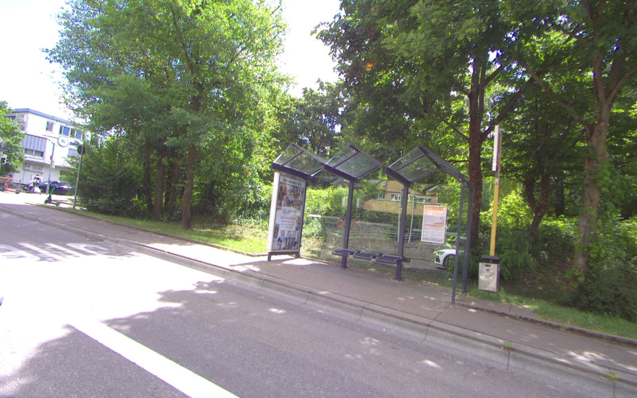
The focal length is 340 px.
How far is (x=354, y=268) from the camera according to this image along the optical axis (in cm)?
1012

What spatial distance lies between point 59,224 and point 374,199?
1183cm

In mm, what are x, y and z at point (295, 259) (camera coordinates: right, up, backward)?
(-641, -1648, -9562)

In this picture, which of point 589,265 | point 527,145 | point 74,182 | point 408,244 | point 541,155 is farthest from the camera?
point 74,182

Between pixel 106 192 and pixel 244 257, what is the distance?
1169 cm

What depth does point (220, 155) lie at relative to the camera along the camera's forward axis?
46.8 feet

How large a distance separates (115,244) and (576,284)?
36.6 feet

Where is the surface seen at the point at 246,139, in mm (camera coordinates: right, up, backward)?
(-2931, 2361, -13980)

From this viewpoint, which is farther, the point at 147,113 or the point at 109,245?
the point at 147,113

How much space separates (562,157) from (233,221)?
1352 cm

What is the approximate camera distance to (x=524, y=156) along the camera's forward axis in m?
10.9

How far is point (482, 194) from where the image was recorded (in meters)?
11.1

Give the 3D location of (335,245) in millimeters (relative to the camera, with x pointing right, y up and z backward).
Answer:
(659, -1741, -13087)

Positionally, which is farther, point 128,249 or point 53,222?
point 53,222

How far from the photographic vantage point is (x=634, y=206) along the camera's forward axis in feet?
64.3

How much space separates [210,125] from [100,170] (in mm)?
8171

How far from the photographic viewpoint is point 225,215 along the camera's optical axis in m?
17.4

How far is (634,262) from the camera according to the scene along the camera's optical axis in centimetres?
988

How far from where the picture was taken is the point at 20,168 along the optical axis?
47.2 metres

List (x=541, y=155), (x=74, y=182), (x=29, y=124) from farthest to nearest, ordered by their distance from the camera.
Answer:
(x=29, y=124), (x=74, y=182), (x=541, y=155)

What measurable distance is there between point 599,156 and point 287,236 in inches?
287

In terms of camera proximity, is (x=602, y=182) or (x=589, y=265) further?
(x=589, y=265)

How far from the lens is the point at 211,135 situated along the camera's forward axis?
35.5ft
